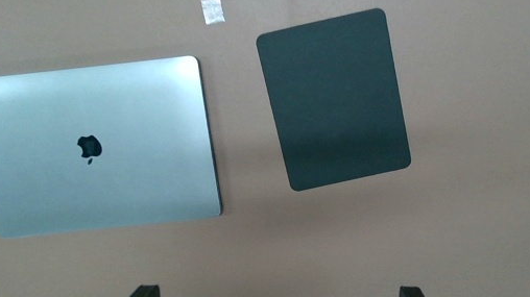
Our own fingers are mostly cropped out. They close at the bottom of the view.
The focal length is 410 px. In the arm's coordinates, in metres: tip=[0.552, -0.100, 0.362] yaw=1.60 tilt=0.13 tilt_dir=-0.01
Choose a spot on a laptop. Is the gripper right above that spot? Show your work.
Laptop: at (94, 146)
Spot straight below the gripper: (299, 128)
Gap right in the image ≈ -0.262 m
Gap up in the image ≈ -0.013 m
Image right, in the arm's axes = (cos(yaw), sin(yaw)) = (cos(1.60), sin(1.60)) = (-0.029, 1.000)
Image up, in the arm's axes = (-sin(yaw), cos(yaw)) = (-1.000, -0.029)
Move = gap right × image right + gap up × image up = -0.262 × (-0.029, 1.000) + (-0.013) × (-1.000, -0.029) = (0.021, -0.262) m
New position = tip + move = (0.552, -0.100) + (0.021, -0.262) = (0.573, -0.362) m
Distance to move = √(0.021² + (-0.262)²) = 0.263 m
Lined up (within 0.02 m)? 0.263 ≥ 0.02, so no
